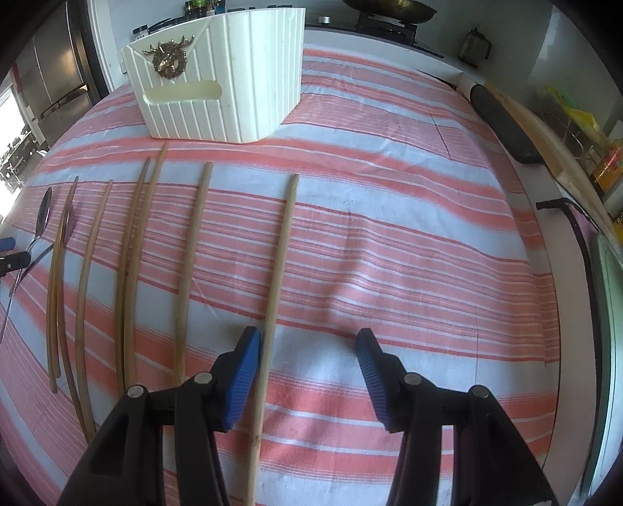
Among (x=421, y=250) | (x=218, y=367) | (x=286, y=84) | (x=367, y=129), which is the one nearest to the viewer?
(x=218, y=367)

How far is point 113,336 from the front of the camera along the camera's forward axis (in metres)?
0.11

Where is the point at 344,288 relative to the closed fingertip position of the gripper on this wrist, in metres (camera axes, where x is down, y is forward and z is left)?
(-0.025, 0.007, -0.020)

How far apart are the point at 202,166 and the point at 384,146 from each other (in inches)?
6.52

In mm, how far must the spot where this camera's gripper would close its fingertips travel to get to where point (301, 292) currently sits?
24

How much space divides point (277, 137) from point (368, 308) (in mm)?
169

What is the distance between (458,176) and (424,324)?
0.16 metres

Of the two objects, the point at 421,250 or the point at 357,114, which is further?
the point at 357,114

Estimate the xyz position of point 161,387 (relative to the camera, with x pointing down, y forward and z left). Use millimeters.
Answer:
(67, 104, 83)

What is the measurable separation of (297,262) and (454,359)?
115 mm

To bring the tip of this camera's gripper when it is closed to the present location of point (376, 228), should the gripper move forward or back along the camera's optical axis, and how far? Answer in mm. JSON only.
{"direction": "forward", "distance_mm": 27}

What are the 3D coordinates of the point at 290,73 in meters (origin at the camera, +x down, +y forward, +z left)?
(-0.189, 0.174, 0.017)

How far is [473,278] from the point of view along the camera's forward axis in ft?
0.47

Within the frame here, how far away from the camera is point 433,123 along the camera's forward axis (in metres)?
0.23

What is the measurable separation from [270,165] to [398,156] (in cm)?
11.6

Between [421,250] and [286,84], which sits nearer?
[421,250]

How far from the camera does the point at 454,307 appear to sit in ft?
0.44

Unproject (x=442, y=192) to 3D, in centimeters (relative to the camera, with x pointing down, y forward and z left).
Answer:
(-6.6, 17.5, -11.7)

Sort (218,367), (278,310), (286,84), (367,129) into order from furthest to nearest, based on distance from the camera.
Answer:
1. (367,129)
2. (286,84)
3. (278,310)
4. (218,367)

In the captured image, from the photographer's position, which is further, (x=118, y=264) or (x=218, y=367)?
(x=118, y=264)

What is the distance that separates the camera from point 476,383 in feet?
0.36

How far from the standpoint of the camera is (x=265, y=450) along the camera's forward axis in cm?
9.5

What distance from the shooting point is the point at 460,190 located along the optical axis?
0.18 metres

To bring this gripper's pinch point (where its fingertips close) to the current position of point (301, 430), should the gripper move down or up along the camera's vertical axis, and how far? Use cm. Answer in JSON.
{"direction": "down", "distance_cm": 4.6}

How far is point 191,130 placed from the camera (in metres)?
0.18

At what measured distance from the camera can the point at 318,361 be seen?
0.387ft

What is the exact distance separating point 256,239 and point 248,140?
10.7cm
